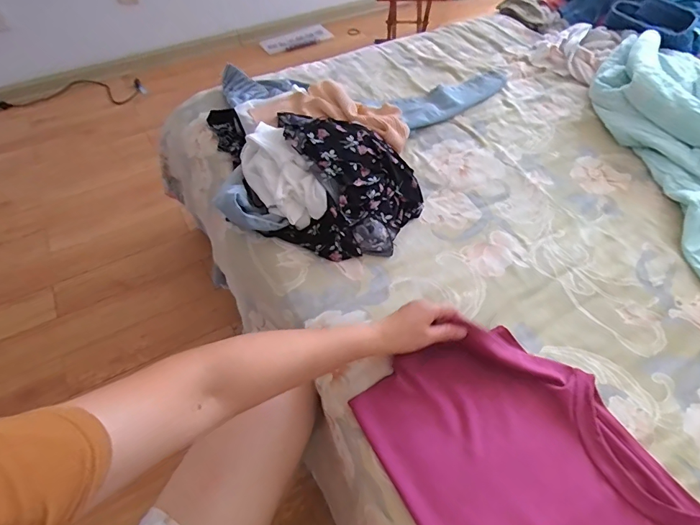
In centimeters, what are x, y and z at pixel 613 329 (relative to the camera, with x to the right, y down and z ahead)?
(38.5, 9.7, 61.0)

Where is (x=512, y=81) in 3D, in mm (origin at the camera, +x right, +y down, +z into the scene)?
(404, -450, 1036)

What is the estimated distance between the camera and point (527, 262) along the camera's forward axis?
0.693 meters

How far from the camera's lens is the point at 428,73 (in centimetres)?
105.7

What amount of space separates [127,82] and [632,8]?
6.998 feet

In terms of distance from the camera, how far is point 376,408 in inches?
20.62

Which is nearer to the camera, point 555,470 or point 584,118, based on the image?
point 555,470

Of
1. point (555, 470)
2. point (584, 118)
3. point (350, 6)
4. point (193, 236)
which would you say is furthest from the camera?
point (350, 6)

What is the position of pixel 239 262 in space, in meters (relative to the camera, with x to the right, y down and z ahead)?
(-0.216, 0.001, 0.814)

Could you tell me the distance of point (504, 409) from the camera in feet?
1.717

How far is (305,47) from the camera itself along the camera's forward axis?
7.338 ft

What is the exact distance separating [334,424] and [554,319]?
0.357 meters

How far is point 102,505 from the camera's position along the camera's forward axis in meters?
0.861

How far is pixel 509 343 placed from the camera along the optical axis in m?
0.581

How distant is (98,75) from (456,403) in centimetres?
231.9

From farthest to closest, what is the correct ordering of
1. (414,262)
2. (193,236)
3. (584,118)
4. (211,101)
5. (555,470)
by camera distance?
(193,236) > (211,101) > (584,118) > (414,262) > (555,470)

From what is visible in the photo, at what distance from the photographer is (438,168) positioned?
0.829 metres

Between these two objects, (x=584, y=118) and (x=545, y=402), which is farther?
(x=584, y=118)

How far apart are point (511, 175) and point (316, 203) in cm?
40.7

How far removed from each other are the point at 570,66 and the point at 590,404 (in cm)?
87.1

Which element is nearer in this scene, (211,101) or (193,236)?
(211,101)

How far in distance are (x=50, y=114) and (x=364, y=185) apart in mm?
1742

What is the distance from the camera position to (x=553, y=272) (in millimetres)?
676
